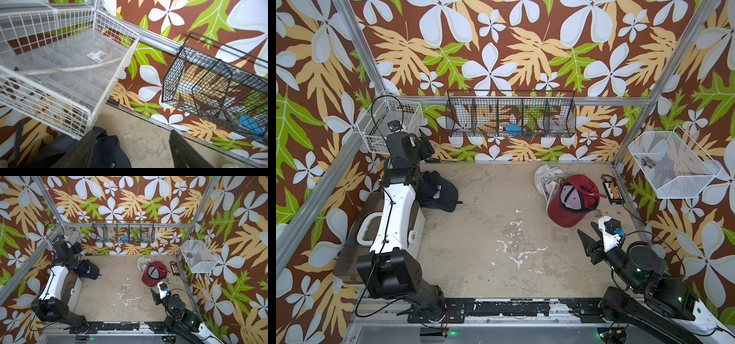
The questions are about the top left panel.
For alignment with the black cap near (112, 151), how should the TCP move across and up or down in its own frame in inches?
2.6 in left / 9.6 in down
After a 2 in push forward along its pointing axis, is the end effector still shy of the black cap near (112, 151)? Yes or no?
yes
